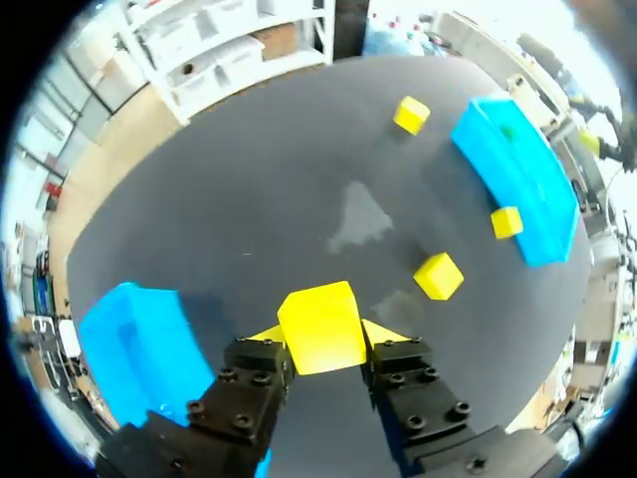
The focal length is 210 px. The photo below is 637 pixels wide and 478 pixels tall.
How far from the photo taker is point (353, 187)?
20.7 centimetres

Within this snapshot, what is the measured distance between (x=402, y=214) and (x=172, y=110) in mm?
1453

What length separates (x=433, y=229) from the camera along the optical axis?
201 millimetres

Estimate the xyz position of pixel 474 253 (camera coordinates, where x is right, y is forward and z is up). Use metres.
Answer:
(0.167, 0.198, -0.012)

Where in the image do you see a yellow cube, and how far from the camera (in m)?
(318,321), 0.090 m

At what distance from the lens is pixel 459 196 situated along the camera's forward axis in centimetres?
21.1

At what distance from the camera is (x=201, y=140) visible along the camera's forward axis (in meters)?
0.217

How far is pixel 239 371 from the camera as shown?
2.65 inches

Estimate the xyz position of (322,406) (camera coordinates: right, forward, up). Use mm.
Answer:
(-5, 161, -162)

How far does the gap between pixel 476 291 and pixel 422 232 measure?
96 millimetres

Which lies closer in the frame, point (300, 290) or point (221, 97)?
point (300, 290)

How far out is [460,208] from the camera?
0.208 meters

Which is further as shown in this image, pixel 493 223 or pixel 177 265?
pixel 493 223

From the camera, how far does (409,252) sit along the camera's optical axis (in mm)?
196

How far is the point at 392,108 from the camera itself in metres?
0.235

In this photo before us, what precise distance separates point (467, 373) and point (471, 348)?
1.34 inches

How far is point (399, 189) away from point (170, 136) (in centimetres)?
33.1

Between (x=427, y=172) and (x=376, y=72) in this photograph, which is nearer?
(x=427, y=172)
